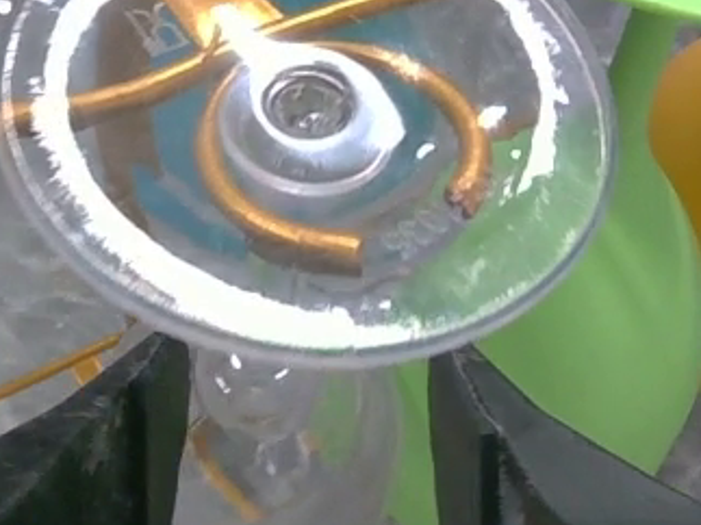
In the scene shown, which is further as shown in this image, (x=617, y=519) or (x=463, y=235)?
(x=463, y=235)

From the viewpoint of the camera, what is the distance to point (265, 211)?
99 millimetres

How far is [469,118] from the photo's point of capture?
0.354 feet

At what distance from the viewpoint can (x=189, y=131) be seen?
0.104 metres

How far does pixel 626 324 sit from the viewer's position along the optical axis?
0.186 m

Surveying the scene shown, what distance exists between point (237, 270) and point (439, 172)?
0.084ft

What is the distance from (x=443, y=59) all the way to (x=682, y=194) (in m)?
0.143

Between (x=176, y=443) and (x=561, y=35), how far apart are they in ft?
0.256

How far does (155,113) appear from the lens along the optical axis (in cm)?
10.4

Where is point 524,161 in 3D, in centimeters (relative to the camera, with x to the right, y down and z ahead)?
(1.9, -1.1, 10.3)

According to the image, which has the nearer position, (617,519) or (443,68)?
(617,519)

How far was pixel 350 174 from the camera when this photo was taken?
0.103m

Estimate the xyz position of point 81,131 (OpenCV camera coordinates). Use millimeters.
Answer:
(-28, -14, 99)

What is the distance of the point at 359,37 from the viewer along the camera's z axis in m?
0.115

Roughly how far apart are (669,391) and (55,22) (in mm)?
146

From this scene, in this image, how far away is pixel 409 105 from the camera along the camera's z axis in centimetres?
10.9

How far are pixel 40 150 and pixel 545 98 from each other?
0.183ft

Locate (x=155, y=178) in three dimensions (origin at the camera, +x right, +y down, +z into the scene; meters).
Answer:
(-0.020, -0.009, 0.098)

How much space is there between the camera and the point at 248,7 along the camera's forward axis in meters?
0.115
